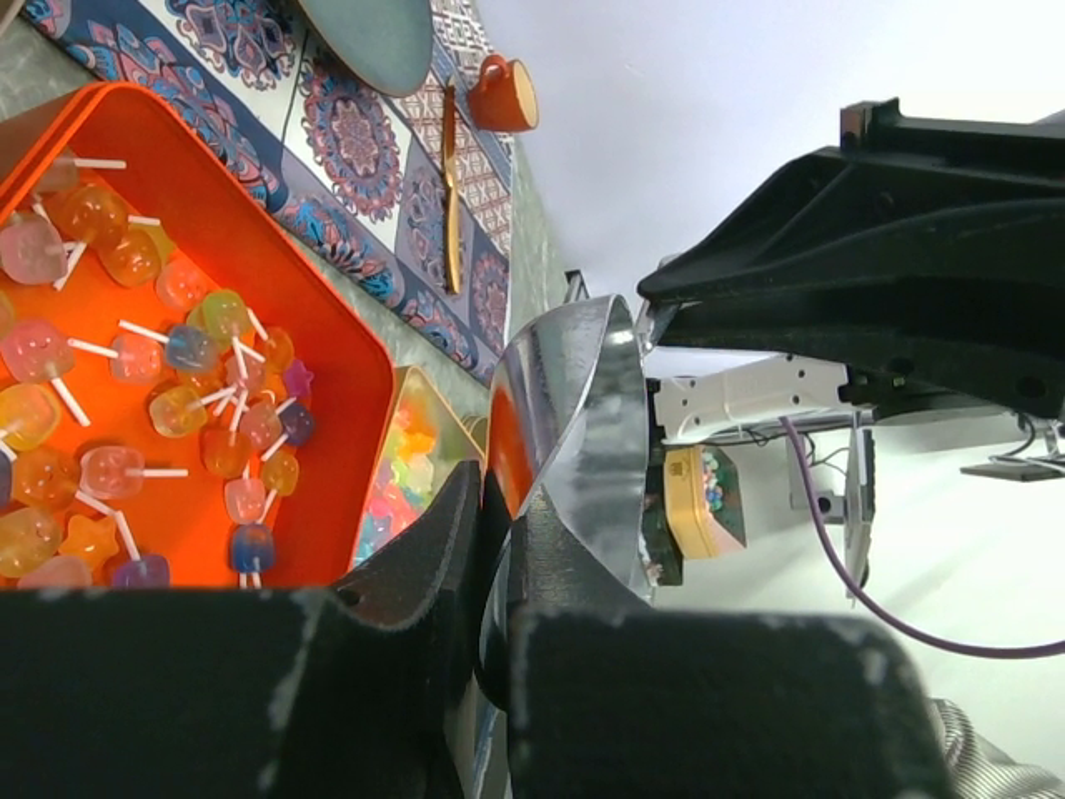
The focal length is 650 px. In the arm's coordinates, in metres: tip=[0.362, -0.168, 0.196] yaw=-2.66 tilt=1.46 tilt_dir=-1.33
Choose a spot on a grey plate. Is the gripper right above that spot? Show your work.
Grey plate: pixel (375, 34)
Where the gripper would land: (30, 538)
Error right in the picture ≈ 0.107 m
Error up in the picture ≈ 0.381 m
Picture right, in the arm's axes = (cos(yaw), sin(yaw)) = (cos(-2.66), sin(-2.66)) = (-0.886, -0.463)
Picture up, in the arm's axes = (-sin(yaw), cos(yaw)) = (0.463, -0.886)
Move = error right · picture right + error up · picture up = 0.107 · (-0.886, -0.463) + 0.381 · (0.463, -0.886) = (0.082, -0.387) m
Goal = tip + move = (0.362, -0.168) + (0.082, -0.387) = (0.444, -0.555) m
Distance to move = √(0.082² + (-0.387)²) = 0.396 m
Lined up (within 0.02 m)? 0.396 ≥ 0.02, so no
